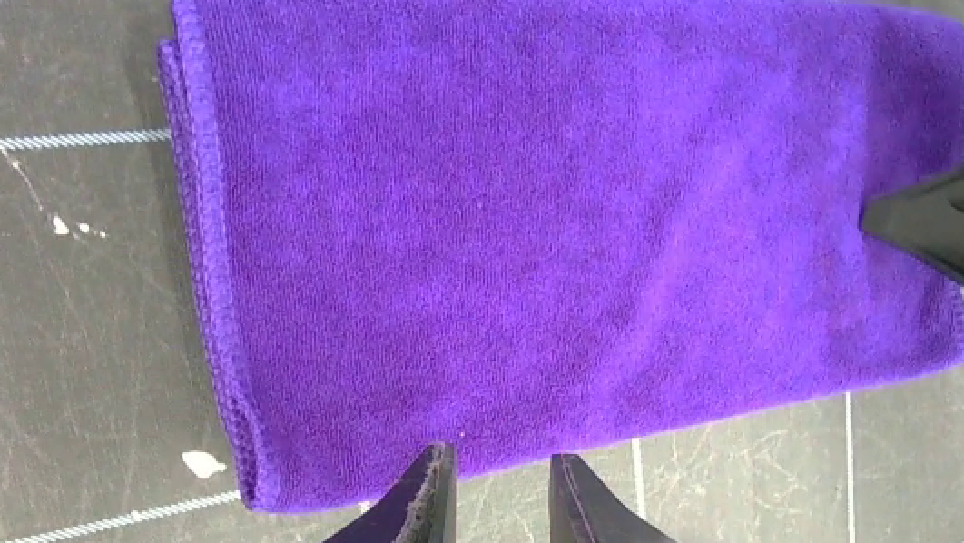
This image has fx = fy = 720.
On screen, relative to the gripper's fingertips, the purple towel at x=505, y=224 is higher.
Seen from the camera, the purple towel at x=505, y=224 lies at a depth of 23.1 cm.
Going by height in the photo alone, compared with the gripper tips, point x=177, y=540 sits lower.
